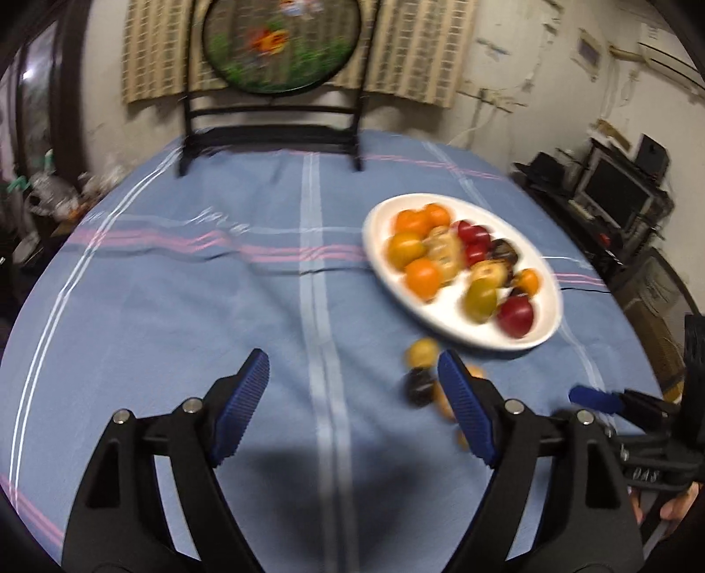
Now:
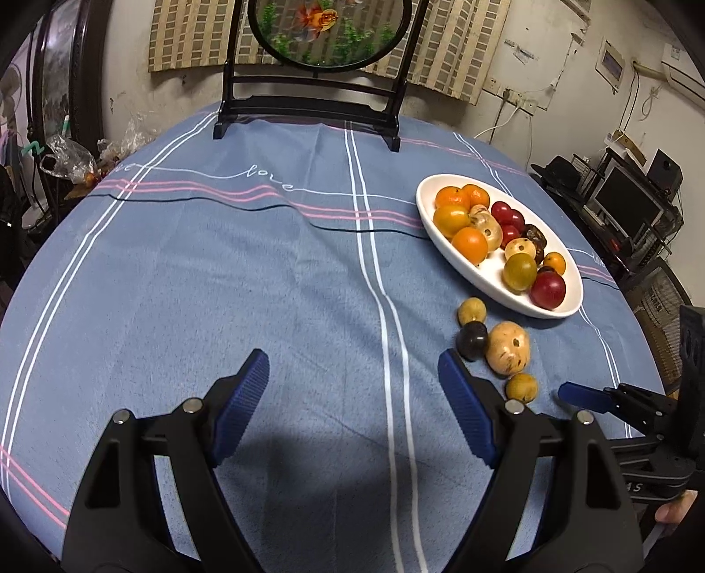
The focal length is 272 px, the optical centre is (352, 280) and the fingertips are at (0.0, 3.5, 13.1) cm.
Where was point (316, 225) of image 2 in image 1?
[261, 272]
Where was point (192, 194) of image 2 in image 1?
[150, 244]
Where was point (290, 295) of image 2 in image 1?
[232, 350]
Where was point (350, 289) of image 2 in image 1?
[289, 341]
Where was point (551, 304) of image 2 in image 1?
[518, 332]
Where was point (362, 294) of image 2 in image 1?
[300, 346]
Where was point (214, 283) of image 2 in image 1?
[166, 338]
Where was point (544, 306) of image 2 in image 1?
[511, 335]
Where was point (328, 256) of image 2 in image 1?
[270, 305]
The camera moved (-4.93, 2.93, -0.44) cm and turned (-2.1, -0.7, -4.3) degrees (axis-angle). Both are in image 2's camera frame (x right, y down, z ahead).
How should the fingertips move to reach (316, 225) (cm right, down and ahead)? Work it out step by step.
Same point in image 1: (261, 272)
Lens distortion: small
Corrected for the turn = (261, 272) rotated by (2.1, 0.7, 4.3) degrees = (266, 255)
Parallax in x = 266 - 316 = -50 px
Pixels from centre = 266 - 352 = -86 px
Depth = (focal length * move right - pixels from centre * move ahead) / parallax = (272 * (-4.93) - (-86) * (-0.44)) / (-50) = (-1340.96 - 37.84) / (-50) = -1378.8 / (-50) = 27.6 cm
Right of the camera = (x - centre x) * depth / focal length = (316 - 352) * 27.6 / 272 = -3.7 cm
Down from the camera = (y - centre y) * depth / focal length = (225 - 280) * 27.6 / 272 = -5.6 cm
Offset = (right, down, depth) - fingertips = (-3.7, -5.6, 27.6) - (0.0, 3.5, 13.1) = (-3.7, -9.1, 14.5) cm
Between the fingers? no
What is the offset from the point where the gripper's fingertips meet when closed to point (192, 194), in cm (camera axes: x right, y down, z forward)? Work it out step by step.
Same point in image 1: (150, 244)
Lens distortion: too large to triangulate
Depth by eye ≈ 25.4 cm
Right of the camera ≈ -17.8 cm
Down from the camera ≈ -9.6 cm
Offset = (right, down, depth) - fingertips = (-17.8, -9.6, 25.4) - (0.0, 3.5, 13.1) = (-17.8, -13.1, 12.3) cm
Between the fingers? no
